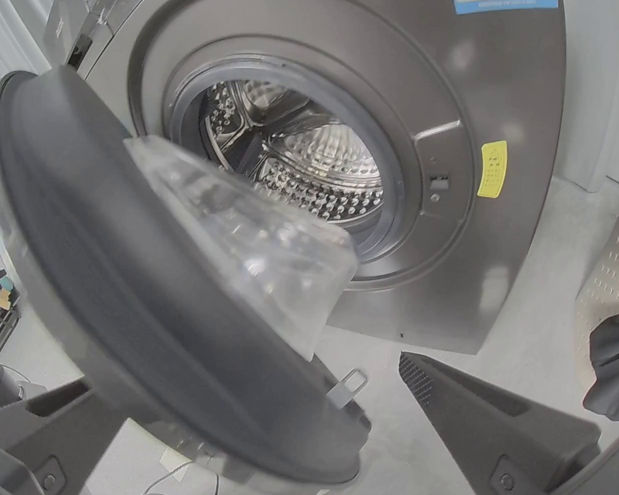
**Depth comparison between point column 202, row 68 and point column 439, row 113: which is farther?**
It would be point column 202, row 68.

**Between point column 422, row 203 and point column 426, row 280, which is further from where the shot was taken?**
Looks like point column 426, row 280.

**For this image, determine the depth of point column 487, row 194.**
20.1 centimetres or so.

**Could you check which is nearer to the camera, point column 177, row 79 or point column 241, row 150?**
That's point column 177, row 79.

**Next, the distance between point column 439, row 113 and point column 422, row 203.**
My estimate is 9.2 centimetres.

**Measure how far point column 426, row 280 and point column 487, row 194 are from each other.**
Somewhere around 15.5 centimetres.

